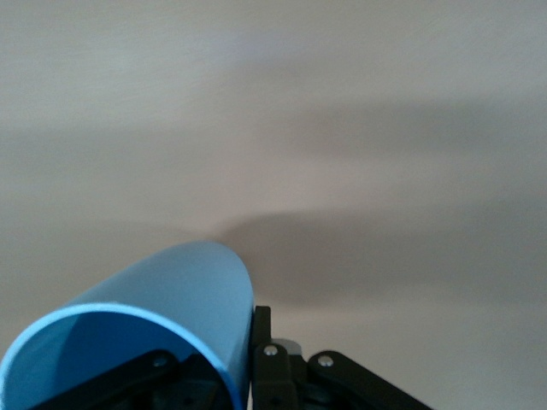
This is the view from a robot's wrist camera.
Q1. is pixel (7, 137) closer than 19 inches to the camera
Reply YES or NO.
A1. YES

Q2. is the cup located at (163, 307) closer than 2 inches to the camera
Reply YES or NO.
A2. NO

Q3. is pixel (231, 89) closer than 10 inches to the camera
Reply YES or NO.
A3. YES

Q4. is pixel (297, 61) closer than 4 inches to the camera
Reply YES or NO.
A4. NO

Q5. is pixel (284, 95) closer than 20 inches to the camera
Reply YES or NO.
A5. YES

Q6. is pixel (97, 212) closer than 5 inches to the camera
Reply YES or NO.
A6. NO

Q7. Looking at this photo, what's the depth of pixel (408, 17) (inches)?
A7. 6.8

Q8. What is the distance between the camera and pixel (383, 63) (inches)?
A8. 7.1

